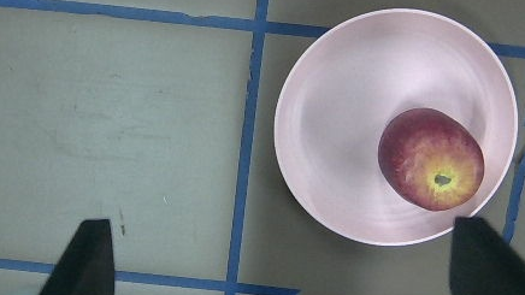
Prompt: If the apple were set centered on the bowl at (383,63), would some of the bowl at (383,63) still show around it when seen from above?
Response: yes

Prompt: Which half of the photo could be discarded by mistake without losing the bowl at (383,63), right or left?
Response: left

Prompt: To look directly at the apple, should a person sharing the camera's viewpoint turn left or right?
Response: right

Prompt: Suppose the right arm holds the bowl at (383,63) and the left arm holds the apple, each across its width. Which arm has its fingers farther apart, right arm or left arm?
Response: right arm

